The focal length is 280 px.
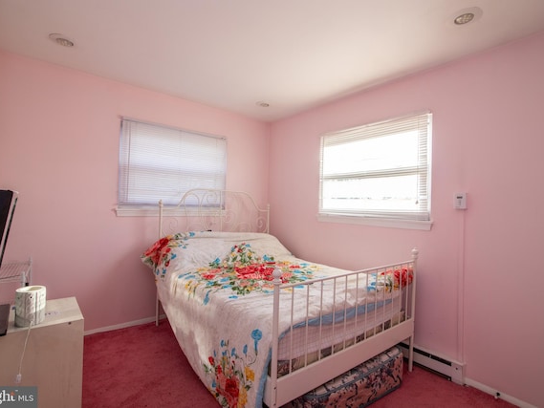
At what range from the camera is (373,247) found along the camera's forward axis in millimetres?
2530

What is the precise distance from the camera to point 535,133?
1723 millimetres

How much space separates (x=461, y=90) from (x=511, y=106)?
0.35 metres

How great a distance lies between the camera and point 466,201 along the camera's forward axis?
199 centimetres

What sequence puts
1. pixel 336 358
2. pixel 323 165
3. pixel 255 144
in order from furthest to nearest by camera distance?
pixel 255 144 → pixel 323 165 → pixel 336 358

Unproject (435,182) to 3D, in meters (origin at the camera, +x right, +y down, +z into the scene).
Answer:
(1.27, -0.16, 2.16)

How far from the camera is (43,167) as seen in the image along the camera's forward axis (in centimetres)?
236

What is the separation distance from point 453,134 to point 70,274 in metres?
3.32

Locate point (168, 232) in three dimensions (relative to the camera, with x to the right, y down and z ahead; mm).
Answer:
(-1092, 303, 3008)

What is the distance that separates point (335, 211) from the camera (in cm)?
290

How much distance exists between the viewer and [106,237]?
265 cm

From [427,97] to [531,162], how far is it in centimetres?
86

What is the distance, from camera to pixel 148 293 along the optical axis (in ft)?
9.49

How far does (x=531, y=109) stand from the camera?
5.72ft

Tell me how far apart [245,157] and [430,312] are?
256 cm

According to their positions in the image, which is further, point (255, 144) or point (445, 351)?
point (255, 144)

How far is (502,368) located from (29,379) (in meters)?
2.67

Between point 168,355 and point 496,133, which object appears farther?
point 168,355

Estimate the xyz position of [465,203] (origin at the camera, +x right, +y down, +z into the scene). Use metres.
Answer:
(1.38, -0.01, 1.98)

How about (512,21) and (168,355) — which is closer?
(512,21)

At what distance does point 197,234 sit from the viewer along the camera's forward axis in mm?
2808

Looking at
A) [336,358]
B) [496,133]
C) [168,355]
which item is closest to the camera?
[336,358]

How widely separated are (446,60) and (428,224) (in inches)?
48.7
